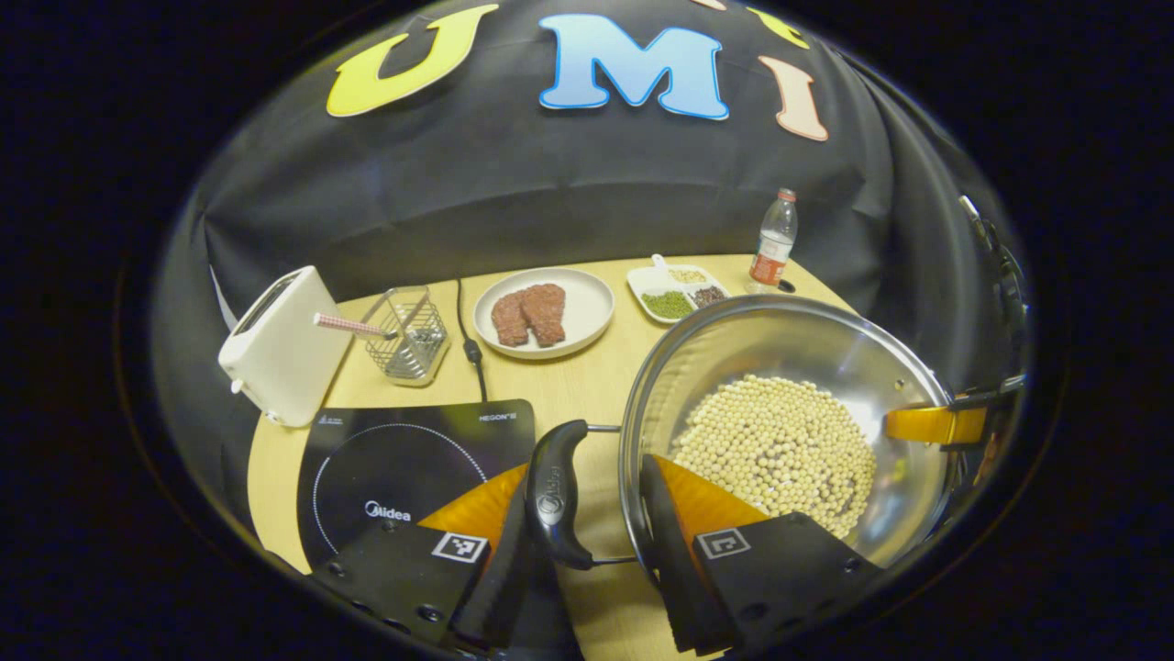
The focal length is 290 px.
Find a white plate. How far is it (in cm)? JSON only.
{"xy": [589, 306], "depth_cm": 47.2}
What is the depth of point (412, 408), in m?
0.255
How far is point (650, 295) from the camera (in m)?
0.475
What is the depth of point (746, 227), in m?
0.576
